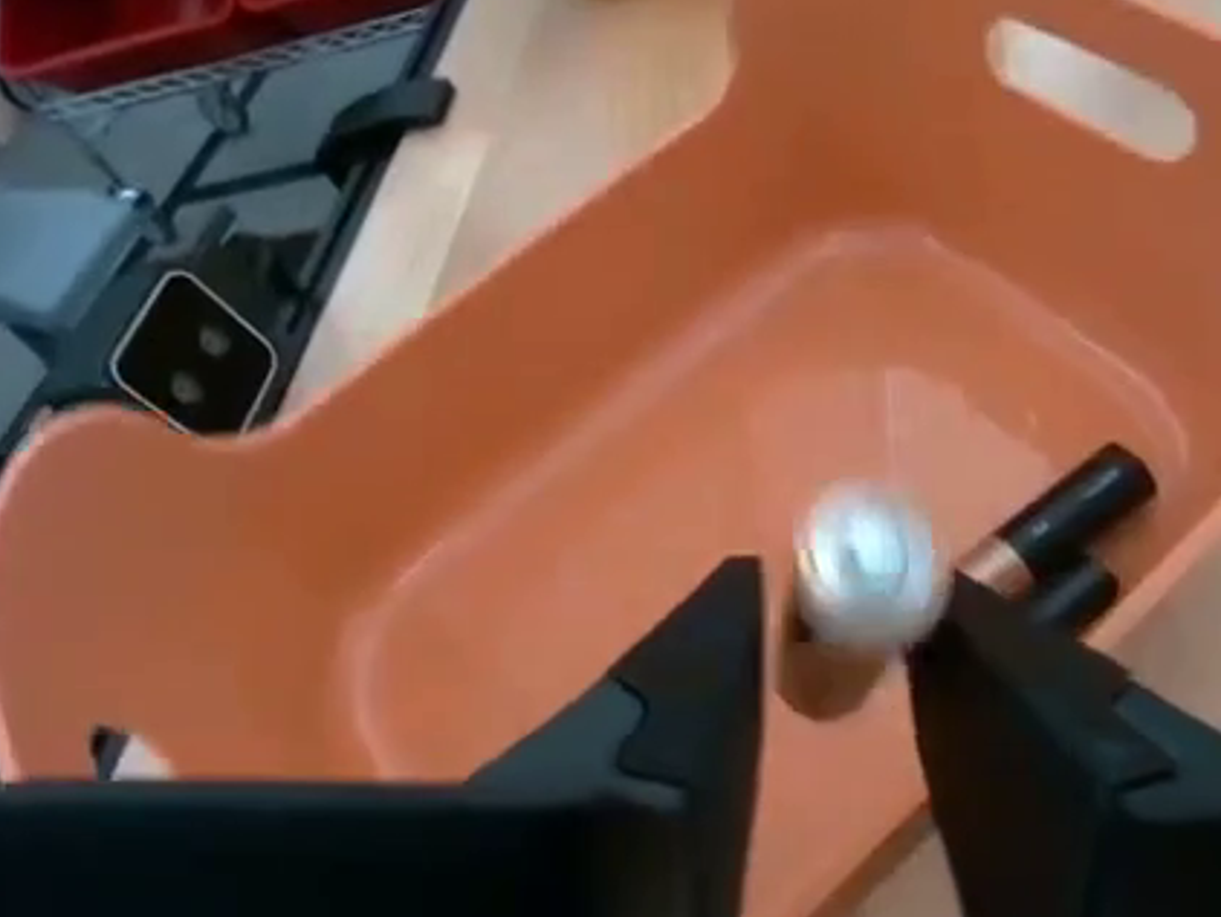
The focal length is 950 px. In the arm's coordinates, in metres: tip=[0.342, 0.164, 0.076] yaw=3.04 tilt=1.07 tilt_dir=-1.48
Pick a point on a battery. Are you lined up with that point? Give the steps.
Battery: at (863, 565)
Going straight down, the gripper lands at: (962, 798)
Gap right in the image ≈ 0.007 m, ignoring height (the point only appears left of the landing spot because of the viewpoint)
Gap up in the image ≈ -0.011 m, ignoring height (the point only appears above the landing spot because of the viewpoint)
Image right, in the arm's axes = (cos(yaw), sin(yaw)) = (cos(3.04), sin(3.04)) = (-0.995, 0.101)
Image up, in the arm's axes = (-sin(yaw), cos(yaw)) = (-0.101, -0.995)
Move = gap right · image right + gap up · image up = 0.007 · (-0.995, 0.101) + (-0.011) · (-0.101, -0.995) = (-0.006, 0.012) m
Target = tip + move = (0.342, 0.164) + (-0.006, 0.012) = (0.336, 0.176) m
Distance to move = √((-0.006)² + 0.012²) = 0.013 m
Lined up (within 0.02 m)? 0.013 < 0.02, so yes
